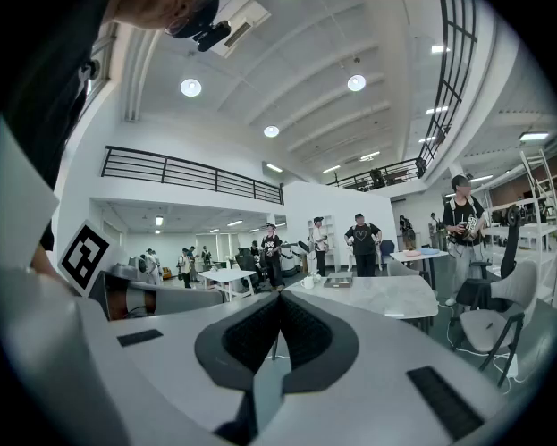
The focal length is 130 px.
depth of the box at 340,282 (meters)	1.1
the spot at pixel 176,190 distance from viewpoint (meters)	2.8
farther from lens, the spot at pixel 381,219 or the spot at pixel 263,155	spot at pixel 263,155
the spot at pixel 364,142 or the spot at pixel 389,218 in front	spot at pixel 389,218
